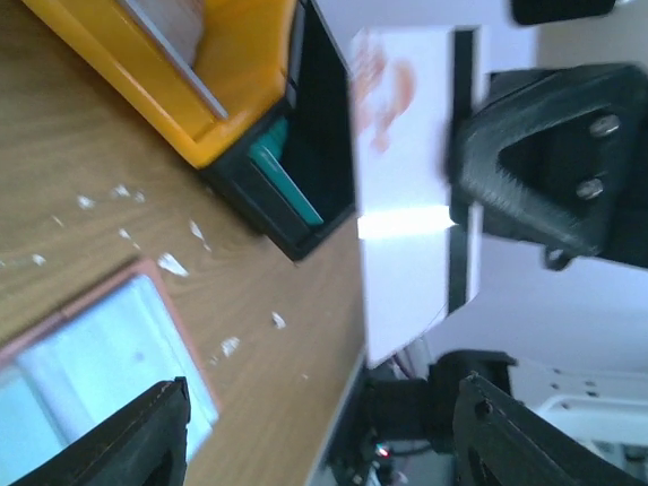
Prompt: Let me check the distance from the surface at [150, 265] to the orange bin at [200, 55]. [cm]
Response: The surface at [150, 265] and the orange bin at [200, 55] are 15.6 centimeters apart.

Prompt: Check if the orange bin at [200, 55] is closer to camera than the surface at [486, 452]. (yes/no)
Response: no

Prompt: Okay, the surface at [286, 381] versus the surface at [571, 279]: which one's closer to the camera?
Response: From the camera's viewpoint, the closer of the surface at [286, 381] and the surface at [571, 279] is the surface at [286, 381].

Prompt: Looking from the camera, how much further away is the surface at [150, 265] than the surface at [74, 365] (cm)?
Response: How much farther the surface at [150, 265] is than the surface at [74, 365] from the camera: 6.2 centimeters.

